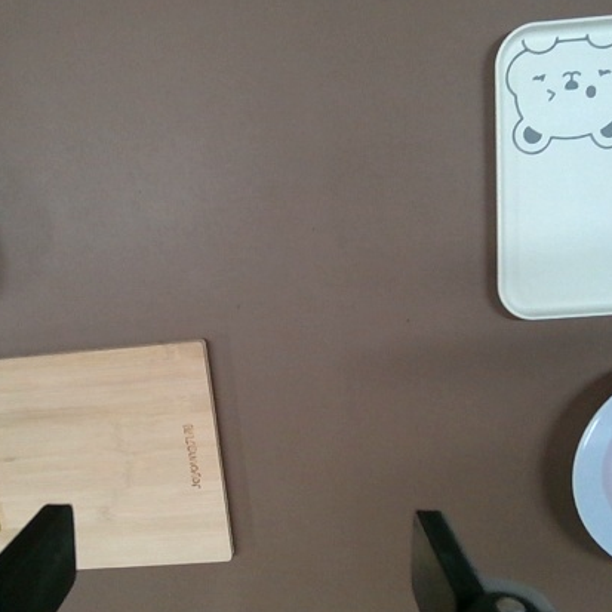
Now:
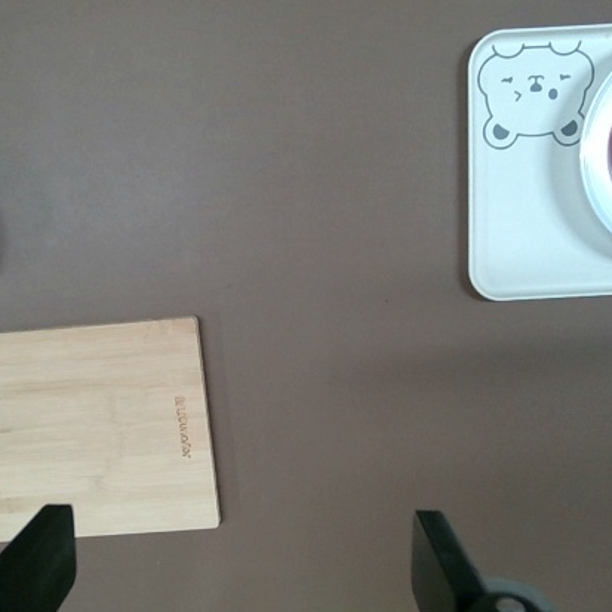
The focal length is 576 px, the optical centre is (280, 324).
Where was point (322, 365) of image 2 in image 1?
[339, 390]
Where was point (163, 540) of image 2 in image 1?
[174, 572]
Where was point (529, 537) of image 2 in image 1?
[567, 573]
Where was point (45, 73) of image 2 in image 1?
[41, 86]
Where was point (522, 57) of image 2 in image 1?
[555, 51]
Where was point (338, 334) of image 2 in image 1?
[356, 356]
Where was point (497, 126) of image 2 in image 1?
[528, 129]
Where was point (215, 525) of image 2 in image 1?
[228, 558]
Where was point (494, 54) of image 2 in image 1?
[524, 49]
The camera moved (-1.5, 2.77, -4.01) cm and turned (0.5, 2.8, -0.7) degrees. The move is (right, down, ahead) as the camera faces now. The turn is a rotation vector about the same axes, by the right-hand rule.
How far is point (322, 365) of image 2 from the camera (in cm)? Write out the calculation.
Same point in image 1: (339, 390)
Lens distortion: small
Corrected for the turn = (339, 390) rotated by (-0.5, -2.8, 0.7) degrees = (310, 395)
Parallax in y = 395 − 365 = 30 px
Pixels from centre = 395 − 324 = 71 px
Depth = (focal length × move down − pixels from centre × move ahead) ÷ parallax = (576 × 2.77 − 71 × (-4.01)) ÷ 30 = (1595.52 − (-284.71)) ÷ 30 = 1880.23 ÷ 30 = 62.7 cm
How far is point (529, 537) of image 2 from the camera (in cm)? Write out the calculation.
Same point in image 1: (567, 573)
Lens distortion: small
Corrected for the turn = (567, 573) rotated by (-0.5, -2.8, 0.7) degrees = (531, 577)
Parallax in y = 577 − 537 = 40 px
Pixels from centre = 577 − 324 = 253 px
Depth = (focal length × move down − pixels from centre × move ahead) ÷ parallax = (576 × 2.77 − 253 × (-4.01)) ÷ 40 = (1595.52 − (-1014.53)) ÷ 40 = 2610.05 ÷ 40 = 65.3 cm
